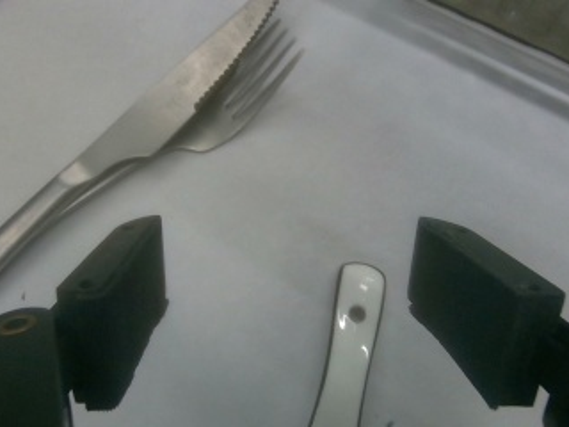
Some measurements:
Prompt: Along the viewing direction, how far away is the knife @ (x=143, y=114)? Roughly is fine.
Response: 0.15 m

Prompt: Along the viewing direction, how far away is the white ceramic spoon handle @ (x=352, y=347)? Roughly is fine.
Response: 0.15 m

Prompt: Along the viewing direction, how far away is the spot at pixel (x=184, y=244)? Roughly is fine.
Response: 0.15 m

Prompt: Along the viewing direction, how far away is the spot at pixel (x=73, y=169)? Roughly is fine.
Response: 0.15 m

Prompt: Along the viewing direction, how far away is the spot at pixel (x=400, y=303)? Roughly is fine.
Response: 0.15 m

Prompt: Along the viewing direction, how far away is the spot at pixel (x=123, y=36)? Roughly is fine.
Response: 0.18 m

